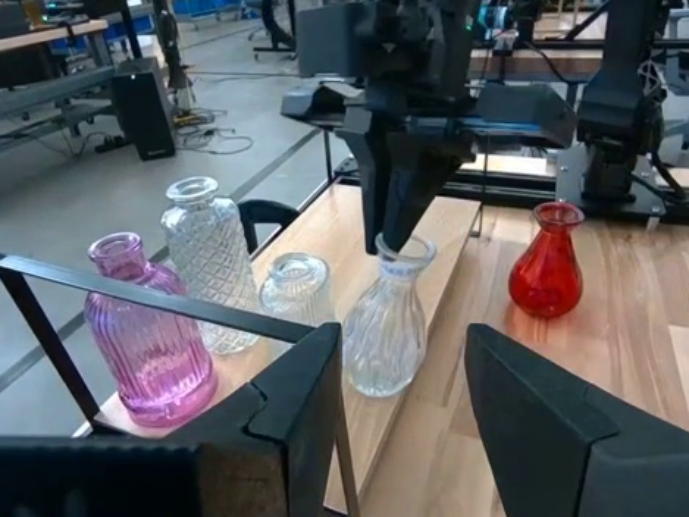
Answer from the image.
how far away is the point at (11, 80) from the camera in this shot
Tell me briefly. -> Depth: 3.16 m.
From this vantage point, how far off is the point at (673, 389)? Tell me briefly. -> It's roughly 0.36 m from the lens.
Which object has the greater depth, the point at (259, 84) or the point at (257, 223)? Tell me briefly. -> The point at (259, 84) is farther.
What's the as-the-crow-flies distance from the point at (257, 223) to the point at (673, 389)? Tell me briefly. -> Estimated: 0.47 m.
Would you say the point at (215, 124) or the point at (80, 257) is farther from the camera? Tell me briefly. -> The farther one is the point at (215, 124).
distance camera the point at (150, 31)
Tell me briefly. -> About 4.15 m.
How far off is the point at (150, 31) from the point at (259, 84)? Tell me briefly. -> That's roughly 1.18 m.
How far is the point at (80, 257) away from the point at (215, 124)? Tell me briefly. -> It comes to 2.00 m.
